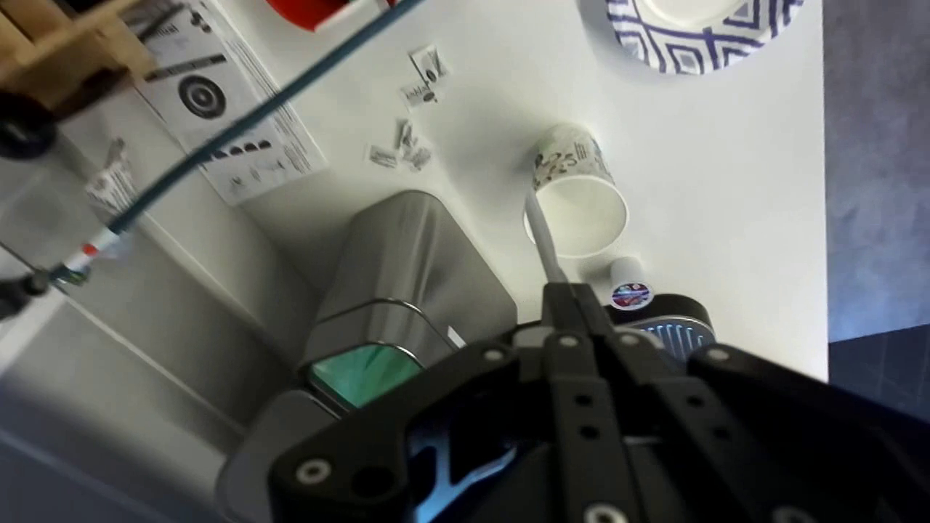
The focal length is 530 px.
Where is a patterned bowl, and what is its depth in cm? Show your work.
Pixel: (689, 37)
Opposite edges: (617, 37), (774, 37)
Span in pixels = 774 - 617 = 157 px
Physical span ≈ 12.0 cm
Distance = focal length * physical span / span in pixels = 530 * 12.0 / 157 = 40.5 cm
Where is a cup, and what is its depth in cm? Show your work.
Pixel: (583, 204)
Opposite edges: (554, 127), (599, 252)
Span in pixels = sqrt((599 - 554)^2 + (252 - 127)^2) = 133 px
Physical span ≈ 12.7 cm
Distance = focal length * physical span / span in pixels = 530 * 12.7 / 133 = 50.6 cm
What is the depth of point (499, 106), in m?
0.512
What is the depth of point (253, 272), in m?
0.625
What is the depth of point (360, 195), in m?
0.595
